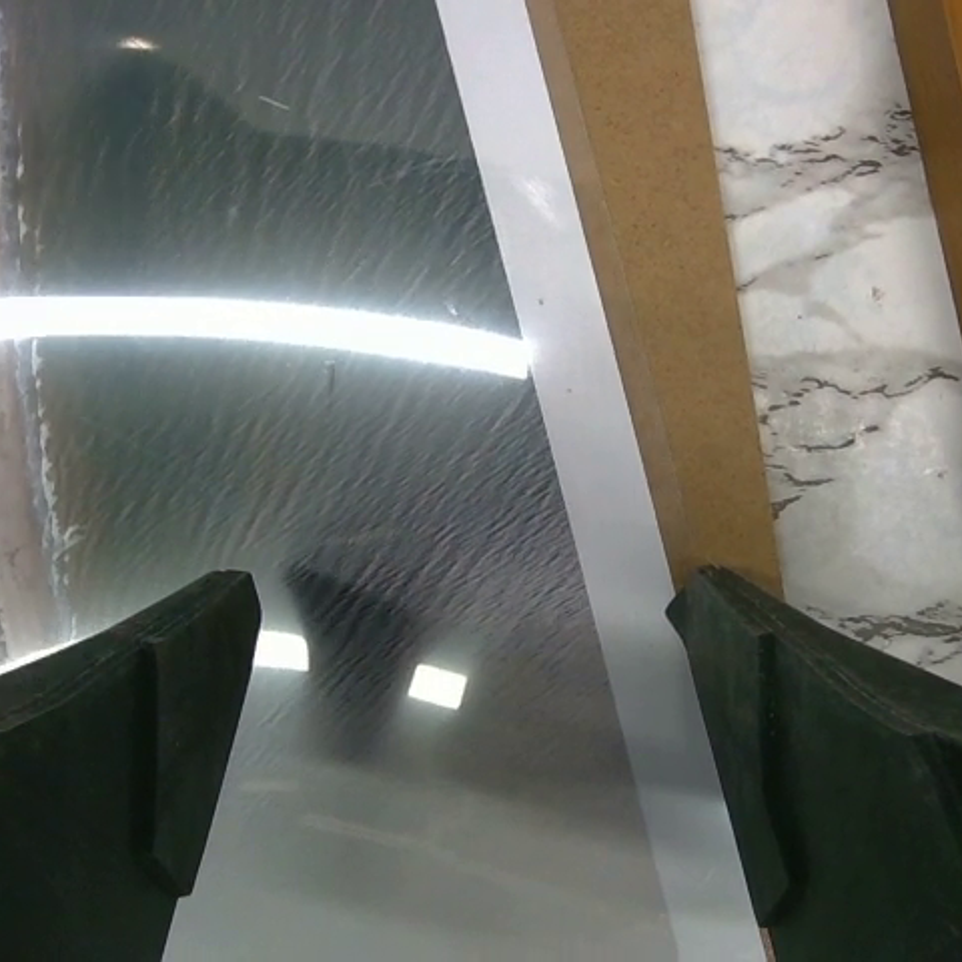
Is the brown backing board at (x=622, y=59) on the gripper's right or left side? Right.
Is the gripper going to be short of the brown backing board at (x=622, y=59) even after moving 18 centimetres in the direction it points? No.
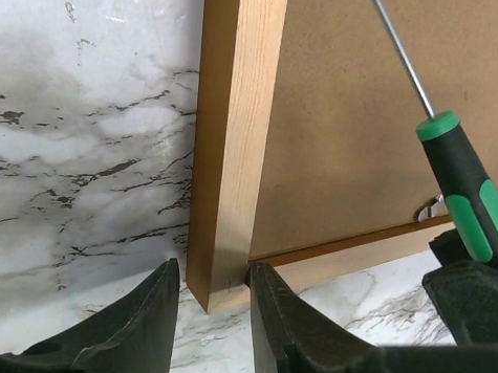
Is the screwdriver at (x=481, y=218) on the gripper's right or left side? Right.
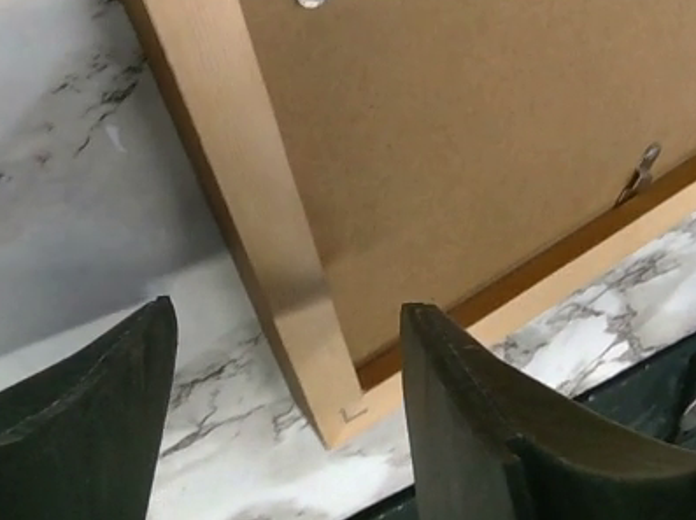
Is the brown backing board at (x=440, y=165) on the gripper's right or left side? Right.
